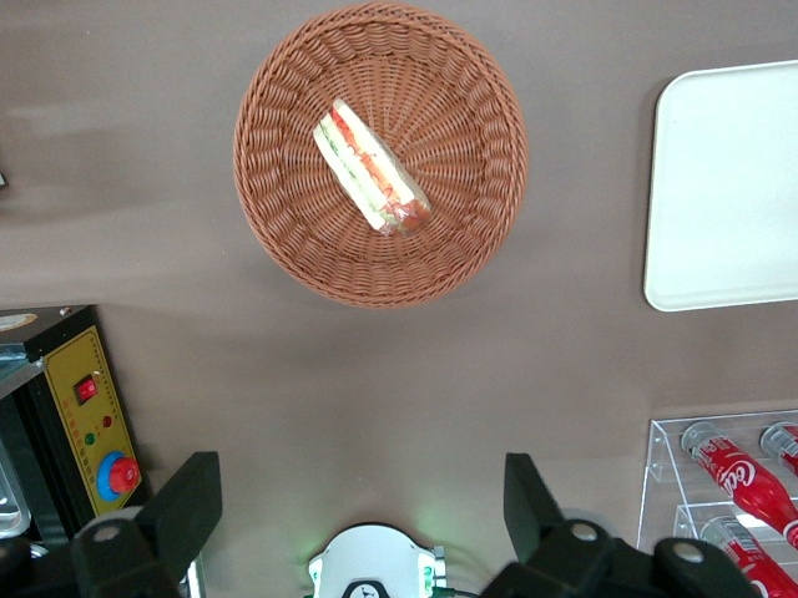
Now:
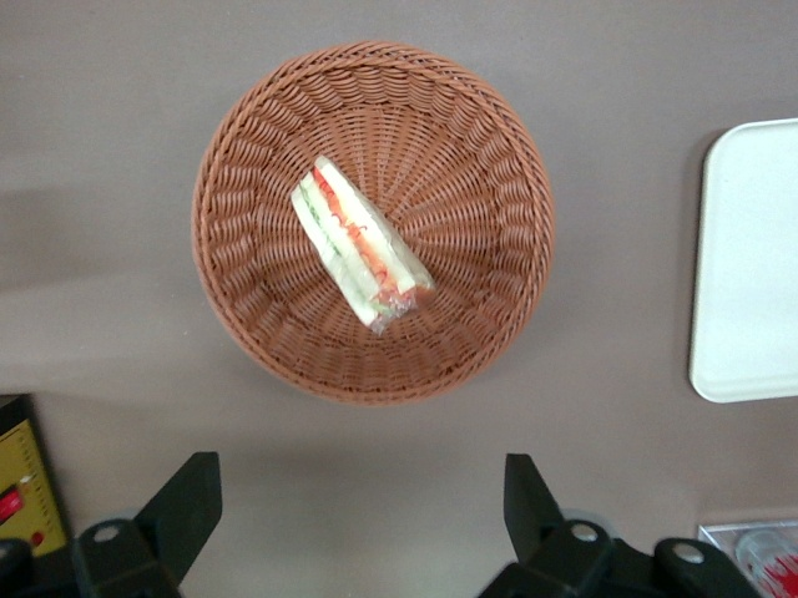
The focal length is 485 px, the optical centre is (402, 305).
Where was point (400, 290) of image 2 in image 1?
[403, 202]
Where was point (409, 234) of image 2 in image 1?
[410, 166]
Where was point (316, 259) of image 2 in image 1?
[333, 187]
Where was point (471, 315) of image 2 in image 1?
[461, 235]
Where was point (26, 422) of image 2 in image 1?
[94, 328]
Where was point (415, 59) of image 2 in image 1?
[415, 16]
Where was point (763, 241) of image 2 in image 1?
[705, 173]
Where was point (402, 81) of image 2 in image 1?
[404, 35]
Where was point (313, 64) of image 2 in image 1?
[332, 21]
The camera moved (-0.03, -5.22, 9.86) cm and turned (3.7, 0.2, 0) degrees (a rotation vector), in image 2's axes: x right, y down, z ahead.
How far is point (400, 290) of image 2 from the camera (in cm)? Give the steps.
In image 1: (403, 202)
Lens distortion: small
Without the rotation = (403, 202) rotated by (-3.7, -0.2, 0) degrees = (401, 234)
Shift in y = 234 - 290 = -56 px
Pixels from centre = 234 - 305 = -71 px
Depth = (focal length * move down - pixels from centre * move ahead) / shift = (485 * (-5.22) - (-71) * 9.86) / (-56) = (-2531.7 - (-700.06)) / (-56) = -1831.64 / (-56) = 32.7 cm
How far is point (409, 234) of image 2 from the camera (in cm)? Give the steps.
In image 1: (410, 166)
Lens distortion: small
Without the rotation = (410, 166) rotated by (-3.7, -0.2, 0) degrees = (408, 199)
Shift in y = 199 - 234 = -35 px
Pixels from centre = 199 - 305 = -106 px
Depth = (focal length * move down - pixels from centre * move ahead) / shift = (485 * (-5.22) - (-106) * 9.86) / (-35) = (-2531.7 - (-1045.16)) / (-35) = -1486.54 / (-35) = 42.5 cm
